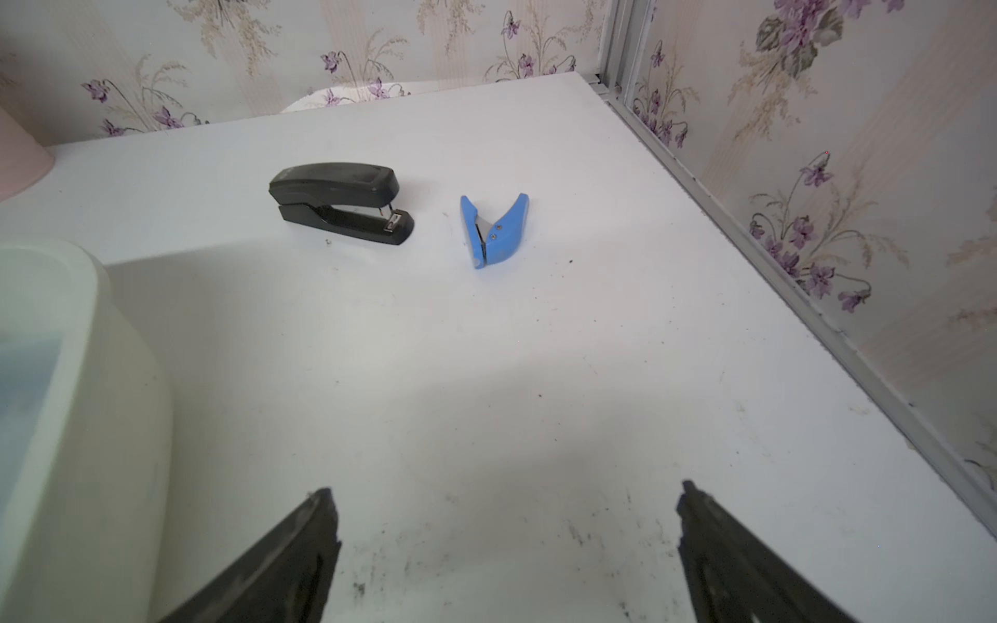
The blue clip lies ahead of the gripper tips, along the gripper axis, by seventeen centimetres.
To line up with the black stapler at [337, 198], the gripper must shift left.
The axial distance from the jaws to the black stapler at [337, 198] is nineteen centimetres.
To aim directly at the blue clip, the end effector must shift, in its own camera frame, up.
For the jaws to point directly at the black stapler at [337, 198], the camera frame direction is up.
